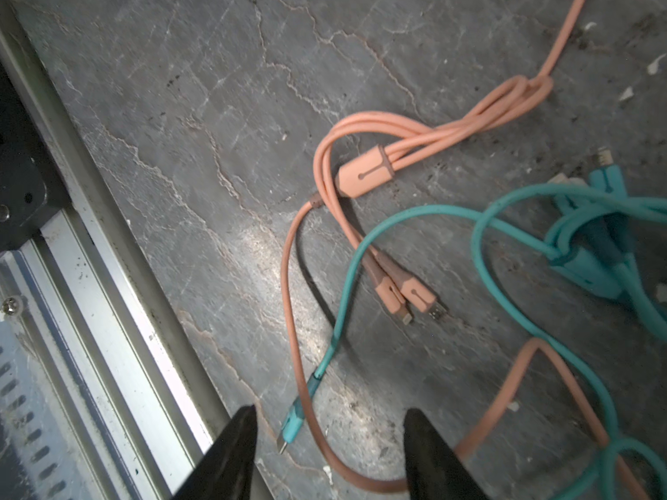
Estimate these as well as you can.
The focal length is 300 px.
Depth estimate for the teal plug near <292, 426>, please. Use meters.
0.140 metres
Depth estimate for the surface at <499, 434>, please. Use meters.
0.128 metres
Depth estimate for the surface at <482, 160>, please. Use meters.
0.129 metres
Depth estimate for the surface at <142, 432>, please. Use meters.
0.167 metres
Depth estimate for the surface at <569, 125>, please. Use meters.
0.122 metres
Depth estimate for the surface at <652, 193>, please. Use meters.
0.116 metres
Who's closer to the camera, the surface at <48, 220> or the surface at <548, 83>?
the surface at <548, 83>
